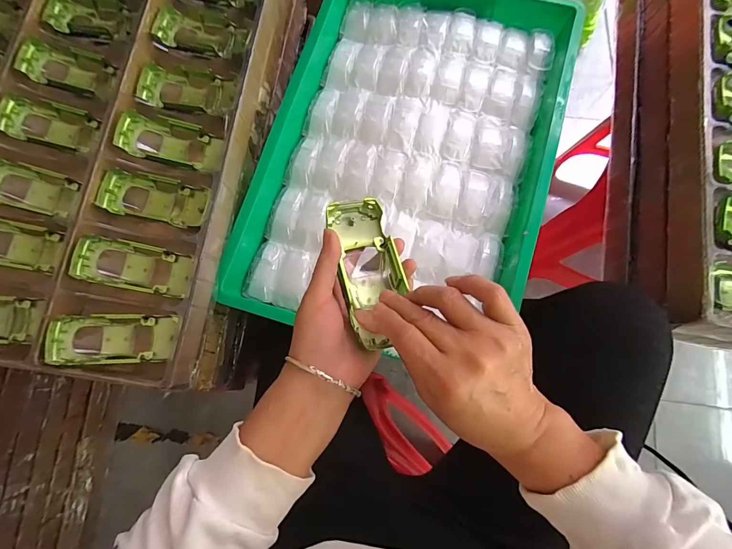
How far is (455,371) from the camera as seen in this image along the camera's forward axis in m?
0.221

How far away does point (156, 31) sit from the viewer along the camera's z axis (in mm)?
490

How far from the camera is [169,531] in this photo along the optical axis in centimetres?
24.4

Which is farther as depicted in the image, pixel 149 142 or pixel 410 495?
pixel 149 142

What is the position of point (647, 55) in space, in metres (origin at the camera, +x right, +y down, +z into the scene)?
(0.432, -0.336, 0.561)

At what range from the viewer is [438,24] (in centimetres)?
55.7

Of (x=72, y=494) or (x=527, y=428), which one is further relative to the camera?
(x=72, y=494)

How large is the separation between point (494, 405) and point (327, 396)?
0.117 m

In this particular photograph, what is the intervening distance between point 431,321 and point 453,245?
26.0 cm

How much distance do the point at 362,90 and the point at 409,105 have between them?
0.077m

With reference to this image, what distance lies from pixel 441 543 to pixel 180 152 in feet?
1.792

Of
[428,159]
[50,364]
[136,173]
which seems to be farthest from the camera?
[428,159]

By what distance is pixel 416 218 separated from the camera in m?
0.502

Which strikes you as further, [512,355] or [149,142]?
[149,142]

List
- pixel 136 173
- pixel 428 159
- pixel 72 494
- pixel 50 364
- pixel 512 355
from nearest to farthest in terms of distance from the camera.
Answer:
pixel 512 355 < pixel 50 364 < pixel 136 173 < pixel 428 159 < pixel 72 494

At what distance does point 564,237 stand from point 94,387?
3.734 ft

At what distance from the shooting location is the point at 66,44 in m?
0.483

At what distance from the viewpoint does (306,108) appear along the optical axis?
21.38 inches

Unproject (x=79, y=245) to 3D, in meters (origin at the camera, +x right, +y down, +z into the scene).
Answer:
(-0.322, -0.033, 0.413)

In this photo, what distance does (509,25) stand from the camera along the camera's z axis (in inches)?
21.97

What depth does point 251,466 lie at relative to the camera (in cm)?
25.6

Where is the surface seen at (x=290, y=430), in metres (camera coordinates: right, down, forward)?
(-0.055, 0.113, 0.265)

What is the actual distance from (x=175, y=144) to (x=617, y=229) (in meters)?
0.628
